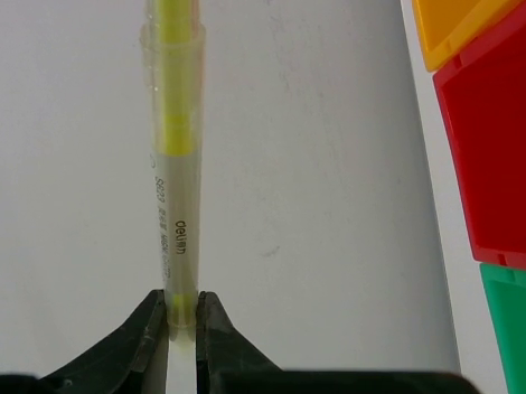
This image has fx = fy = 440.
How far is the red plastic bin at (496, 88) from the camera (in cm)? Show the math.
Actual span ≈ 12.4 cm
Edges: (494, 25), (494, 263)
Span in the image = 263 − 25 = 238 px
Distance = focal length × actual span ÷ span in the image = 440 × 12.4 ÷ 238 = 22.9 cm
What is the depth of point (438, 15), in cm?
25.5
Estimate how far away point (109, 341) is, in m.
0.098
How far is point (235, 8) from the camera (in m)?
0.536
